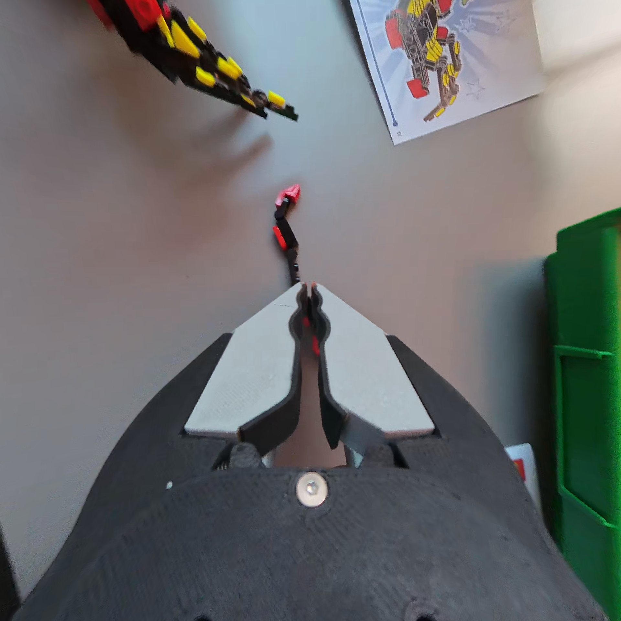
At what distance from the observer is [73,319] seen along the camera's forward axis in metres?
0.16

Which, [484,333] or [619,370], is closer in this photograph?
[619,370]

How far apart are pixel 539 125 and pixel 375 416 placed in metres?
0.22

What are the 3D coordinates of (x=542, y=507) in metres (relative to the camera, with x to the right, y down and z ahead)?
(0.145, 0.123, 0.163)

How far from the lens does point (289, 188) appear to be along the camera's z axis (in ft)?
0.52

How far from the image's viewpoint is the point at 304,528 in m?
0.04

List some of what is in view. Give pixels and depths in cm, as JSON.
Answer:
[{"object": "thin black jointed limb", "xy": [287, 235], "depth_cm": 15.6}]

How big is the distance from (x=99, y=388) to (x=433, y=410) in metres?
0.18

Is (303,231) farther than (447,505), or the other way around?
(303,231)

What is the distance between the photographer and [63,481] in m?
0.16

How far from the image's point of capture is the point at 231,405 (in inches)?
2.76

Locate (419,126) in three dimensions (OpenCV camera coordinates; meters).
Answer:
(0.068, -0.115, 0.163)

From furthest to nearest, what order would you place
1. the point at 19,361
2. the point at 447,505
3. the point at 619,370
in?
the point at 19,361
the point at 619,370
the point at 447,505

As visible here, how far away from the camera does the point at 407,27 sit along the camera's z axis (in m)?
0.16

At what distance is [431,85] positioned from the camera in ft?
0.53

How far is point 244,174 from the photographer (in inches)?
6.34

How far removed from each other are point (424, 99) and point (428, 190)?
0.186 feet

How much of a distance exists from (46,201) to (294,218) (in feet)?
0.49
